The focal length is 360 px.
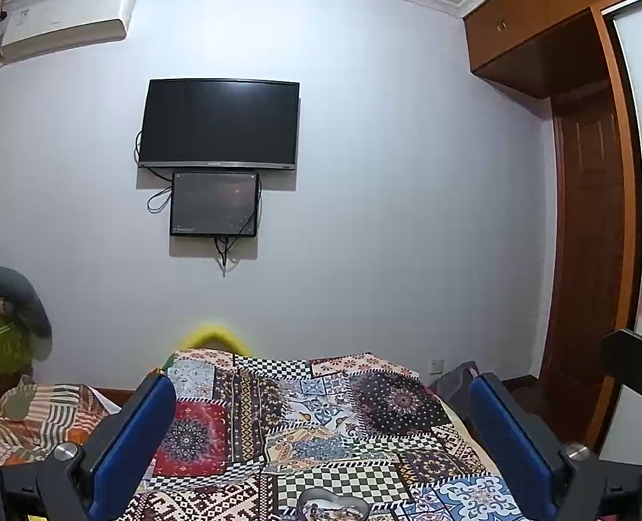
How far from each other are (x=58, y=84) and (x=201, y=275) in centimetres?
134.2

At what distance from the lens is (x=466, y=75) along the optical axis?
1819 mm

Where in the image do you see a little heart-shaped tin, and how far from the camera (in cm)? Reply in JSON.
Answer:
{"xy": [333, 516], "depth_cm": 38.5}

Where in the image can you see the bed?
(206,481)

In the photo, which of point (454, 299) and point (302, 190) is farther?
point (454, 299)

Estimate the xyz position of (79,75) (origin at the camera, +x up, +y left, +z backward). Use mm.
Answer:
(986, 1259, -1339)

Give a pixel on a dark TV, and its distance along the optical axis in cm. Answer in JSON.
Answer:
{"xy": [219, 125], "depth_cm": 147.8}

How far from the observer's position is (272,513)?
1.326ft

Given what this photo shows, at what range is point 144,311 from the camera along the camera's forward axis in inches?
59.88

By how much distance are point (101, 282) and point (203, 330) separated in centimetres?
56.4

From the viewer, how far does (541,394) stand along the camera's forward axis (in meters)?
1.900

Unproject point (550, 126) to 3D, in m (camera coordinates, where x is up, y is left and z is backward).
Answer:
(0.943, -1.576, -1.936)

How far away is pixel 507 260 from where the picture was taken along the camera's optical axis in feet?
6.419

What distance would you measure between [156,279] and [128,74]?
41.54 inches

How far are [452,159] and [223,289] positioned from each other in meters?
1.397

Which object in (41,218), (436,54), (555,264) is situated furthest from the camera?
(555,264)

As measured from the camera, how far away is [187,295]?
61.75 inches

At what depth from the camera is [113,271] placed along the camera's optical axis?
147.1 cm

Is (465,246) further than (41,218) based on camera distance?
Yes

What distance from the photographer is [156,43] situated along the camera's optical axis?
1.425 m
